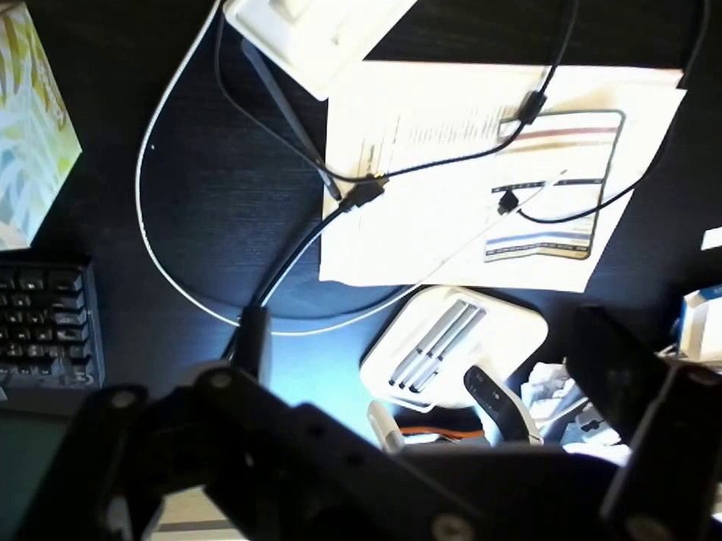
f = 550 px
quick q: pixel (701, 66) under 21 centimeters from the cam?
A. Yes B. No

B.

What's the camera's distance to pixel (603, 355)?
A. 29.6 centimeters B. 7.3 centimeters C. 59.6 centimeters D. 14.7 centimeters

D.

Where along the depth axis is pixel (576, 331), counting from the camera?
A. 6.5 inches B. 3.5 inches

A.

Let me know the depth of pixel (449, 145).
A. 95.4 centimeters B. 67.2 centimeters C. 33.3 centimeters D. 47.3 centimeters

D.

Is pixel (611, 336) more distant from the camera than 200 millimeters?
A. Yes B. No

B.

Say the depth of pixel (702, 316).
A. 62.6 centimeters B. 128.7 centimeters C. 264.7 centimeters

A.

